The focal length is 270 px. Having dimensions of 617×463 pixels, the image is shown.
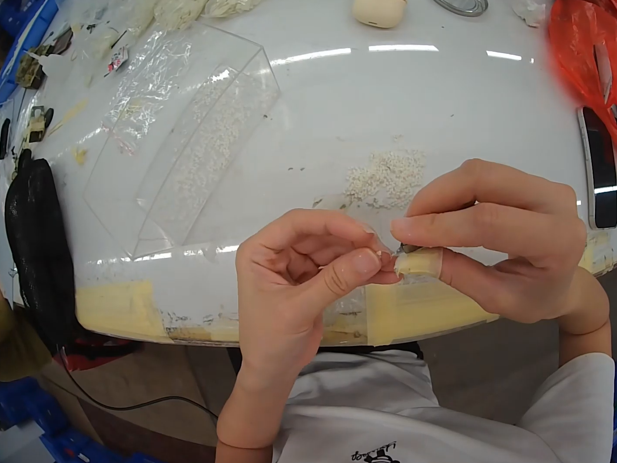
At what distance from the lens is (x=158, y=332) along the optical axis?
0.238m

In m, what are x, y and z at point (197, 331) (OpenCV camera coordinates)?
(-0.112, 0.099, 0.236)

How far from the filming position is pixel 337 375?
32.1cm

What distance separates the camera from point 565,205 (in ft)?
0.232

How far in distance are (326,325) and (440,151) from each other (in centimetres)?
18.0

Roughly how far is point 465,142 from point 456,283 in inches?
6.05

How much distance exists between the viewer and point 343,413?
0.816 ft

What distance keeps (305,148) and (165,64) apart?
0.618 ft

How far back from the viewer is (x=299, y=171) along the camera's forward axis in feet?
0.710

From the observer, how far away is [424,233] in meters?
0.101

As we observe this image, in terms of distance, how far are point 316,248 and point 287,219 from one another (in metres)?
0.030

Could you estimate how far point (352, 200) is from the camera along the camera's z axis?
0.212 m

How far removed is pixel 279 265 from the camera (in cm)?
15.2

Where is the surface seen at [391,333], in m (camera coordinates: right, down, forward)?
(0.072, 0.090, 0.214)

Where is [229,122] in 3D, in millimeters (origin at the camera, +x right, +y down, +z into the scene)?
(-72, -96, 217)

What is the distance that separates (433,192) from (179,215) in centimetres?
21.4

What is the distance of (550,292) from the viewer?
0.267 ft

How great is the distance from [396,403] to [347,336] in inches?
6.61
